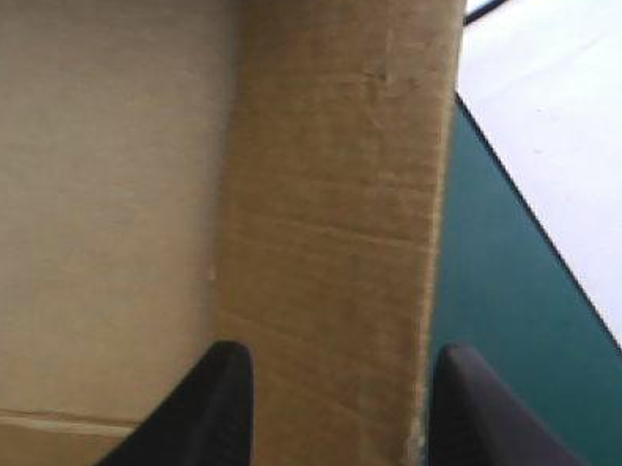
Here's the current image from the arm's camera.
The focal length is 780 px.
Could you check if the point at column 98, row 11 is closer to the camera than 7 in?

No.

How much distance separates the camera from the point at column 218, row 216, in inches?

Roughly 11.0 in.

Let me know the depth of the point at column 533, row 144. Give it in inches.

Roughly 11.8 in.

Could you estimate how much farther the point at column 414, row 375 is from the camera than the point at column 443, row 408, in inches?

Roughly 3.0 in.

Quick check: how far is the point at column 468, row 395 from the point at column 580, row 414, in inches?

Roughly 8.6 in.

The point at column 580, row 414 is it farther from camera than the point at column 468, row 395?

Yes.

